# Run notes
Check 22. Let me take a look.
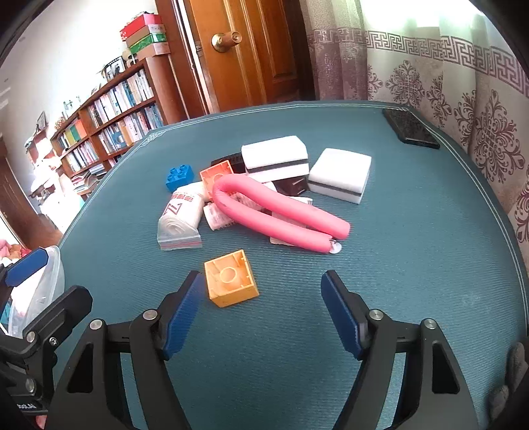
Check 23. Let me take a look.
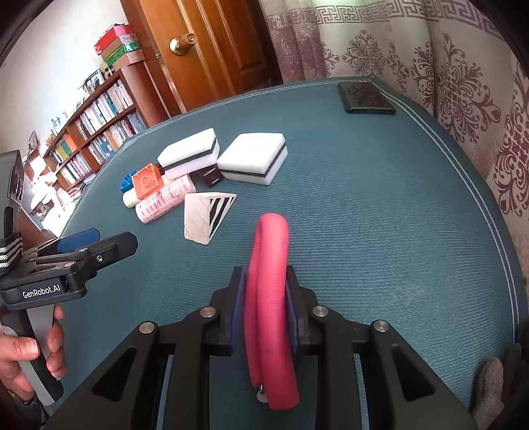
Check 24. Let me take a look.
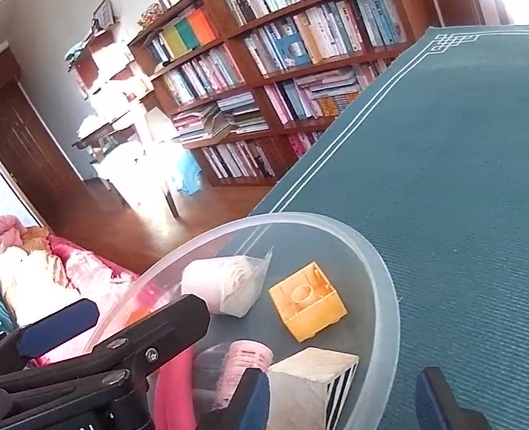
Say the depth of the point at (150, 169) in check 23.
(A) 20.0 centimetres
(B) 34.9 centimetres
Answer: (A)
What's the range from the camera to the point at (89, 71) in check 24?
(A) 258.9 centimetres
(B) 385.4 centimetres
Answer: (A)
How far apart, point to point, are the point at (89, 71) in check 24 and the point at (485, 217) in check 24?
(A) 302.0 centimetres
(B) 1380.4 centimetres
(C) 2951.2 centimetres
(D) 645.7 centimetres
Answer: (A)
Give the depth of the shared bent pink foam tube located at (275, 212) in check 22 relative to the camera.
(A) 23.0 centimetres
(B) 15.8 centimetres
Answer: (B)
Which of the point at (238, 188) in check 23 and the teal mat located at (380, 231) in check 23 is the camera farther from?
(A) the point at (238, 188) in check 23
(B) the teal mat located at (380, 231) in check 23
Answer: (A)
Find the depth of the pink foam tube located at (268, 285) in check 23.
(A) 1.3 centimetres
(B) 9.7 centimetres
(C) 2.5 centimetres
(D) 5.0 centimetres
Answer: (B)
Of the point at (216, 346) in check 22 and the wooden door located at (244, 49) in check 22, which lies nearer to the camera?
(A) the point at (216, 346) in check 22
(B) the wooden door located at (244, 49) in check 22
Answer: (A)
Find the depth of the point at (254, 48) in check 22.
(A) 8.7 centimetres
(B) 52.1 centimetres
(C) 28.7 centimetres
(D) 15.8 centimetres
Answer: (B)
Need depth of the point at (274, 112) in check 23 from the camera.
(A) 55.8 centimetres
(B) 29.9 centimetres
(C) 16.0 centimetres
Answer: (B)
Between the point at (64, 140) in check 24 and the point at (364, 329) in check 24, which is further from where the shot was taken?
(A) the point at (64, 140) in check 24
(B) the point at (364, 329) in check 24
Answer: (A)
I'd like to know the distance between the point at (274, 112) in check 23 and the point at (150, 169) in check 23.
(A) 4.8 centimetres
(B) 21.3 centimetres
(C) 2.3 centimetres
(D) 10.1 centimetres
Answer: (B)
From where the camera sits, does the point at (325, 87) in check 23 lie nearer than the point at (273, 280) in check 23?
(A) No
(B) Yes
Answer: (A)
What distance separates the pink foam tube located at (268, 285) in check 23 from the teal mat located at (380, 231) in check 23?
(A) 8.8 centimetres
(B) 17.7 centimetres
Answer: (A)
